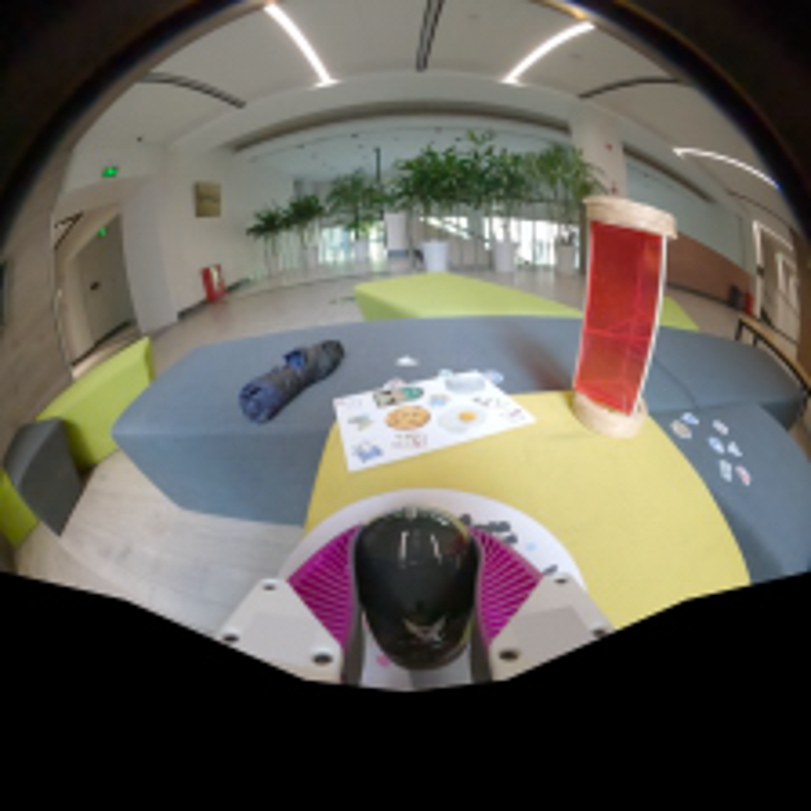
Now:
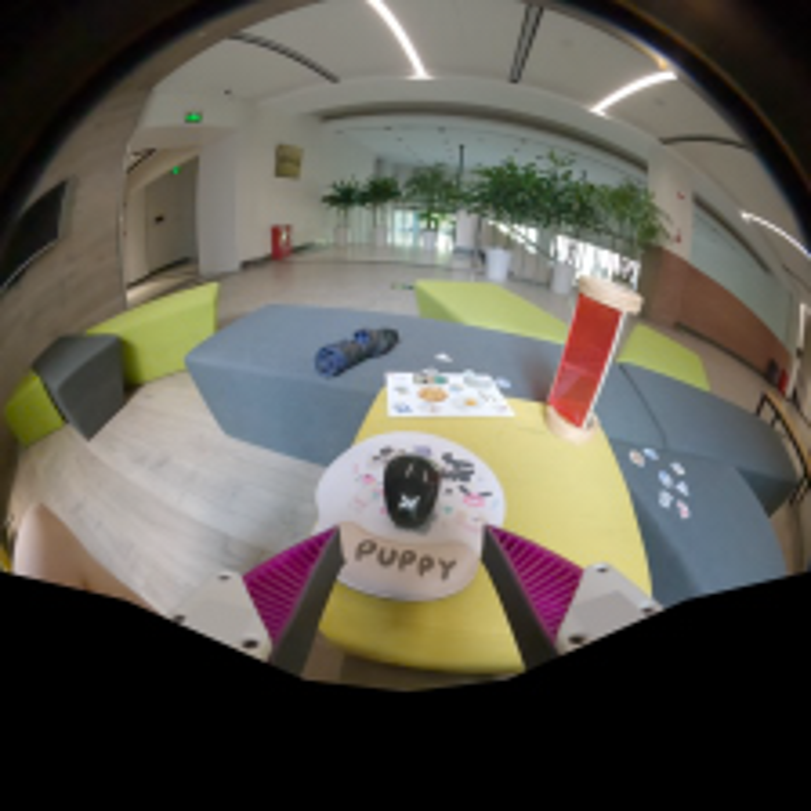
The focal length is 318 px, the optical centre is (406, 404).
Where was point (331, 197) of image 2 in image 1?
[255, 227]
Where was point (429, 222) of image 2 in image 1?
[357, 233]
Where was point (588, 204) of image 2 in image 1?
[516, 176]
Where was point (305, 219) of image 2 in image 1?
[234, 254]
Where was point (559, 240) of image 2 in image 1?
[491, 221]
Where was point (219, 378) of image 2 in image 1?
[147, 449]
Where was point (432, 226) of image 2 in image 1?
[361, 236]
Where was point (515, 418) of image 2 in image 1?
[537, 423]
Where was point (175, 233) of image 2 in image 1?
[112, 297]
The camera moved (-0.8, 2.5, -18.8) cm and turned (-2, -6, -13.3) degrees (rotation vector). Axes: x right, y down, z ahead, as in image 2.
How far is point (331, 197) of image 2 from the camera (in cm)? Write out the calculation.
Match in image 1: (255, 227)
Lens distortion: too large to triangulate
Depth ~ 538.6 cm
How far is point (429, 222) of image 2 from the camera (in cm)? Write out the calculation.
Match in image 1: (357, 233)
Lens distortion: too large to triangulate
Depth ~ 531.9 cm
